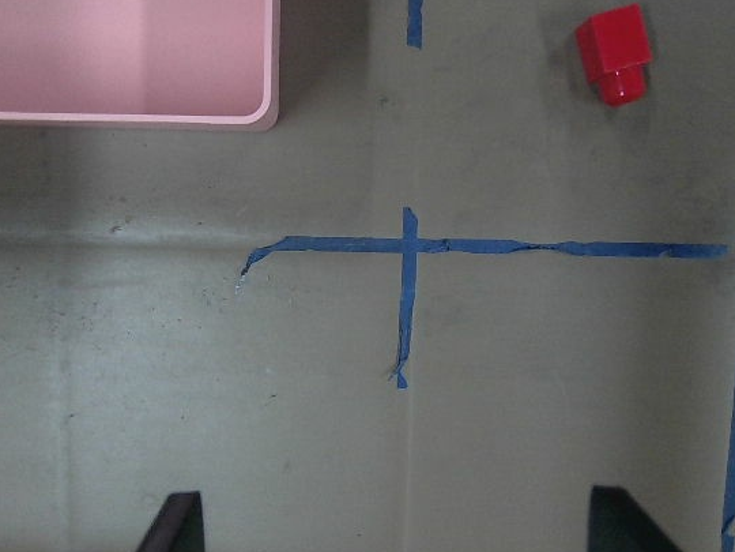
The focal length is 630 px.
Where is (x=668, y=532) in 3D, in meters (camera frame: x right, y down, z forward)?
(0.219, 0.186, 0.466)

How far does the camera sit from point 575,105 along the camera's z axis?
435 mm

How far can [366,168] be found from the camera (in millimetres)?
437

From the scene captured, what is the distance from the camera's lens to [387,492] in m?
0.460

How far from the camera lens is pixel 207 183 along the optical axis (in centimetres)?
43.7

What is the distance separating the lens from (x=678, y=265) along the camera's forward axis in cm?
44.7

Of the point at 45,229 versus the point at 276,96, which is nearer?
the point at 276,96

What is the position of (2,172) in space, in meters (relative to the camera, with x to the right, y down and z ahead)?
(-0.256, -0.072, 0.434)

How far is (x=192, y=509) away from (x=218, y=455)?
337 millimetres

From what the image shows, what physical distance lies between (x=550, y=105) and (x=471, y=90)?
0.179 feet

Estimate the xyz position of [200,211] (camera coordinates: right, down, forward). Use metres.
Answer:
(-0.116, -0.045, 0.439)

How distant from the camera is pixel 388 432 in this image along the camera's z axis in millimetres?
456

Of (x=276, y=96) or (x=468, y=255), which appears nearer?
(x=276, y=96)

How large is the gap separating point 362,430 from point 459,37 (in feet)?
0.919

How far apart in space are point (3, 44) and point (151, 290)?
19.5 centimetres

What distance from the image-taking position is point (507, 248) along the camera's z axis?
444 millimetres

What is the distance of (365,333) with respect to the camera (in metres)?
0.449

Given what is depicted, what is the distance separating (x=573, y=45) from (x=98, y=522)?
477mm

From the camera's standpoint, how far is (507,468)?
0.460 meters

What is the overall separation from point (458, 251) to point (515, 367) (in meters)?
0.092

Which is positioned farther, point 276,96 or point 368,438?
point 368,438
